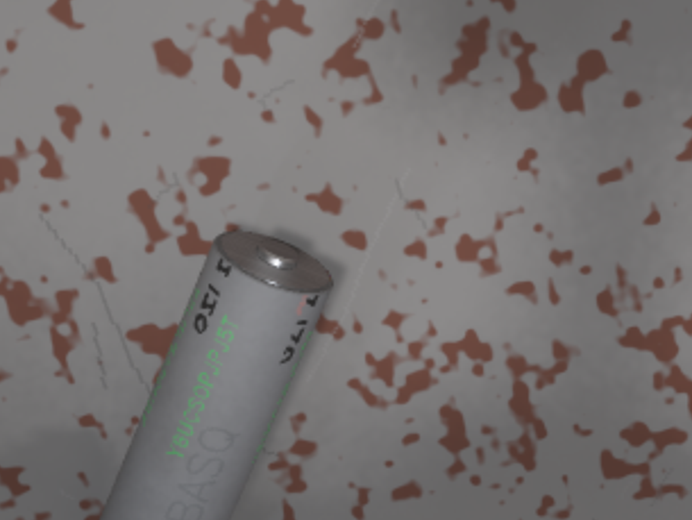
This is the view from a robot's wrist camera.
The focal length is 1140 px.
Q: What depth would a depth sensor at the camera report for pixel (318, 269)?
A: 13.3 centimeters
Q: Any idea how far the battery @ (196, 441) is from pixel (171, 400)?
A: 0.5 centimeters
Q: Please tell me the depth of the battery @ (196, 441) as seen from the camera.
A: 13.1 centimeters
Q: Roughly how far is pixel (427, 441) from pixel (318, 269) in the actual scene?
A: 2.9 centimeters
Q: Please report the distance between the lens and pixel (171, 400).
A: 13.1 centimeters
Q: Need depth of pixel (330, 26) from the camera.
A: 12.8 centimeters
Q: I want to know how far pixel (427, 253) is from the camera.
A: 13.7 centimeters
